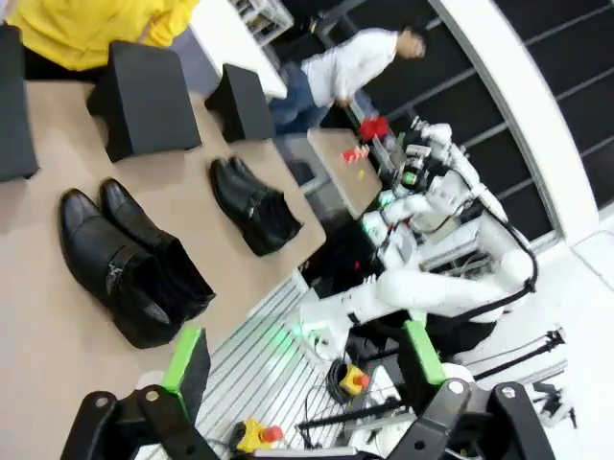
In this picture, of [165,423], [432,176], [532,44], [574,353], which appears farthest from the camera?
[532,44]

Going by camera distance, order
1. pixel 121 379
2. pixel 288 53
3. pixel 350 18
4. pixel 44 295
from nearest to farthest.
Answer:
1. pixel 44 295
2. pixel 121 379
3. pixel 350 18
4. pixel 288 53

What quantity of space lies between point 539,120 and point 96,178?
4202 mm

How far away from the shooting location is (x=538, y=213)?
11.970 ft

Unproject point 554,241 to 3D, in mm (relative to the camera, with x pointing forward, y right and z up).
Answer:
(3561, 3072, -72)

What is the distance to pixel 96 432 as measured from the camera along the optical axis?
0.076 m

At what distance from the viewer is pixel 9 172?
32.2 cm

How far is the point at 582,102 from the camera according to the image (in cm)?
291.0

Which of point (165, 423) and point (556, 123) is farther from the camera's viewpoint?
point (556, 123)

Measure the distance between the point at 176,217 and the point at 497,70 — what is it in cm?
399.9

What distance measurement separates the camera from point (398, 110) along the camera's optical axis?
4066 millimetres

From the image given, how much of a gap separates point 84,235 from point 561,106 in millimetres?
4441

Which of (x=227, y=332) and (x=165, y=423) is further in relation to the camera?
(x=227, y=332)

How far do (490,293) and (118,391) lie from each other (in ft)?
2.843

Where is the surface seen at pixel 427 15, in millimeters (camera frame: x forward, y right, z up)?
(3550, 1504, 2735)

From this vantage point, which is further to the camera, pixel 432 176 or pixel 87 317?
pixel 432 176

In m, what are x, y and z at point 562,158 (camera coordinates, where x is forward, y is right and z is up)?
(3.169, 2.943, 0.882)

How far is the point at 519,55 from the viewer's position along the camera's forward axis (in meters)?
3.070

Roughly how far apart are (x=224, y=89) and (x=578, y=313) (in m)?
3.230

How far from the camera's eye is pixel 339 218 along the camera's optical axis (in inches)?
80.18

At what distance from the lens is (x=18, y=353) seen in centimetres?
30.2

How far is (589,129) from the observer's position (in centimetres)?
296.7

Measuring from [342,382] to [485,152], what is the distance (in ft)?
12.182
